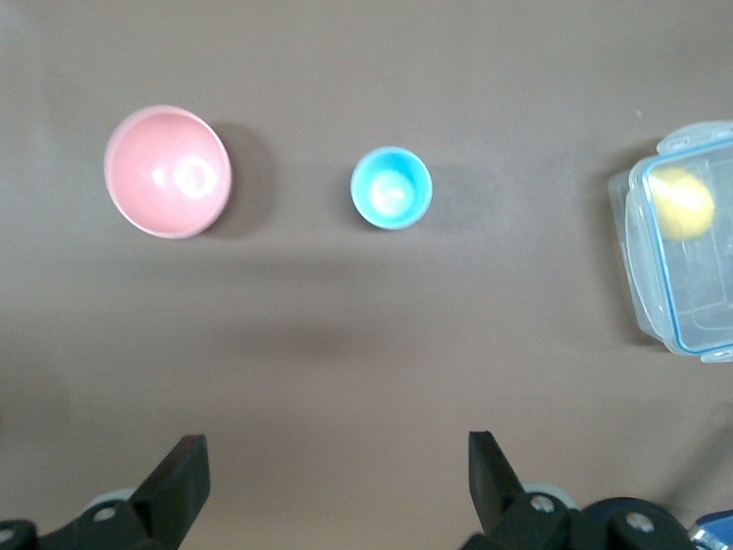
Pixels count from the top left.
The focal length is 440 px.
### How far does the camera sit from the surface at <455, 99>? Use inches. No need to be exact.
The depth is 19 in.

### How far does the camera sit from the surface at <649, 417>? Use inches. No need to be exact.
The depth is 21 in.

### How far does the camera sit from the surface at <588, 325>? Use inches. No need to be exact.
The depth is 20 in.

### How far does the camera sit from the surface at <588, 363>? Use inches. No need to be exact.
The depth is 20 in.

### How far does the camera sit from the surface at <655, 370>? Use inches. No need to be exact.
The depth is 20 in.

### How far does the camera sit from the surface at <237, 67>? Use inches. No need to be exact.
The depth is 20 in.

